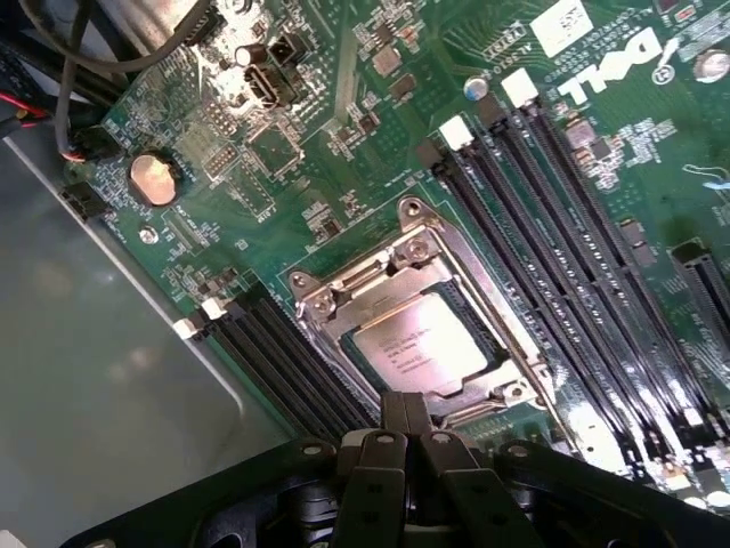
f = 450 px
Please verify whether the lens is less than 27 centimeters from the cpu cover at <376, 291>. yep
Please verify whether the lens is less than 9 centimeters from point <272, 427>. nope
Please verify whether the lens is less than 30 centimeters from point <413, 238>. yep
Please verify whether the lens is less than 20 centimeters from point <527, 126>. yep
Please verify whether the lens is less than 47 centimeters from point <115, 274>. yep
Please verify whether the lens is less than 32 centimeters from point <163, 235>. yep
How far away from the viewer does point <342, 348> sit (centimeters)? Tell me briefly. Around 18.7 centimeters.
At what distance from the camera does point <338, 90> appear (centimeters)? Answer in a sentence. It's about 14.8 centimeters away.
